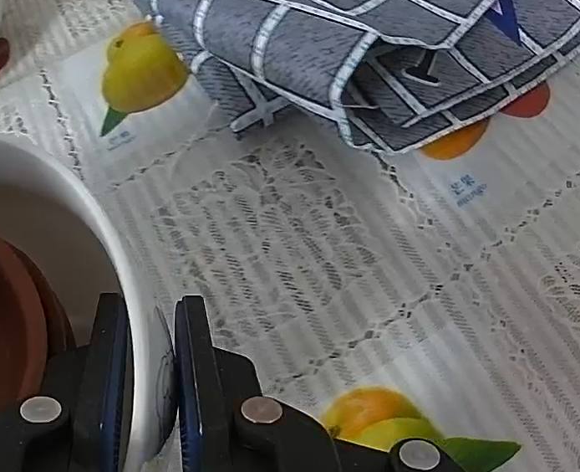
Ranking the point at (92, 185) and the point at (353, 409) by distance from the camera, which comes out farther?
The point at (92, 185).

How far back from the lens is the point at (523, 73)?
22.0 centimetres.

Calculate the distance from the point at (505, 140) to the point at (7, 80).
30.1 centimetres.

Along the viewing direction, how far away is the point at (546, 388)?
17.0 centimetres.

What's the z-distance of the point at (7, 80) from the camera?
29.2 centimetres.

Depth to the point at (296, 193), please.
22.1 centimetres.

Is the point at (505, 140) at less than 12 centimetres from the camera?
No.

